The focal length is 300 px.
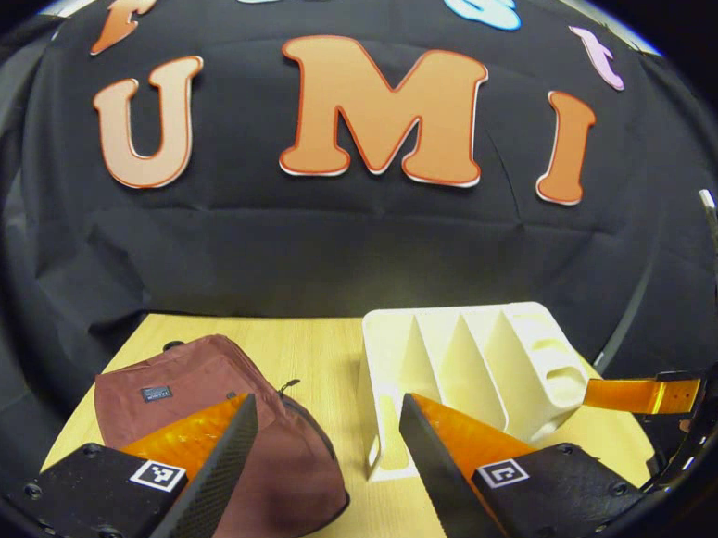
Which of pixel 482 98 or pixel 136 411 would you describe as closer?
pixel 136 411

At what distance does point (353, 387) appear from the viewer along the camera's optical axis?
20.42 inches

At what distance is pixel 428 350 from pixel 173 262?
0.558 metres

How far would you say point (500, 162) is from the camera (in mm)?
495

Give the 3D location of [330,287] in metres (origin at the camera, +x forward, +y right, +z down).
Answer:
(0.653, -0.063, 0.047)

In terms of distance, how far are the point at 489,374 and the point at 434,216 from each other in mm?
345

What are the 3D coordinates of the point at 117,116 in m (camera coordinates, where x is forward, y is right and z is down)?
(0.367, -0.464, -0.369)

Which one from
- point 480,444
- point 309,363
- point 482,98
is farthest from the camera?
point 309,363

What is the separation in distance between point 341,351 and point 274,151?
1.555 ft

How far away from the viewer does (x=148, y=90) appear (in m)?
0.353

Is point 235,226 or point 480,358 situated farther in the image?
point 235,226

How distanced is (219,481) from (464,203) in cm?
58.6

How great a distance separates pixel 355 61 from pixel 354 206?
312mm

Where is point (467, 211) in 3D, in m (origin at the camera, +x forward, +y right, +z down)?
(0.554, 0.218, -0.130)

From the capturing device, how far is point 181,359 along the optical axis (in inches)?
16.66

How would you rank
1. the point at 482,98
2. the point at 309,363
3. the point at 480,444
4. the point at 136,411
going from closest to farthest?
the point at 480,444 < the point at 136,411 < the point at 482,98 < the point at 309,363

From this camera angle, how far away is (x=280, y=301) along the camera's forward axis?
2.171 ft

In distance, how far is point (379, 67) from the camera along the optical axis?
395 millimetres

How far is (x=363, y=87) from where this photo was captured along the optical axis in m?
0.415

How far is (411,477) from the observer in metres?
0.331

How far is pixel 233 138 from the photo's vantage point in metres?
0.442

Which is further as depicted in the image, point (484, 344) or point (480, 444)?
point (484, 344)

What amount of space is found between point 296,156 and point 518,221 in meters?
0.464
